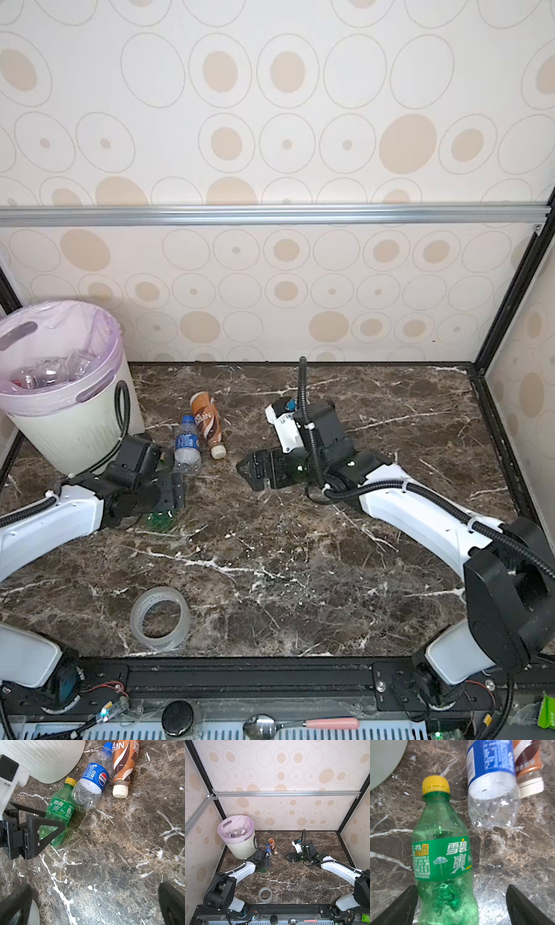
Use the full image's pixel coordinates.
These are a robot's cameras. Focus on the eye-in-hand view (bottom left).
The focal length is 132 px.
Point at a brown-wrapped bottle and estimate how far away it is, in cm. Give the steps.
Pixel: (125, 749)
Opposite edges: (112, 754), (136, 757)
Span in pixels = √((136 - 112)² + (757 - 754)²) = 24 px
Actual span ≈ 5.1 cm
Depth = focal length × actual span / span in pixels = 132 × 5.1 / 24 = 28.0 cm
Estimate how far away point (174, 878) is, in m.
0.209
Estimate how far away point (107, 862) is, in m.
0.265
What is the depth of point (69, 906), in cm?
27.3
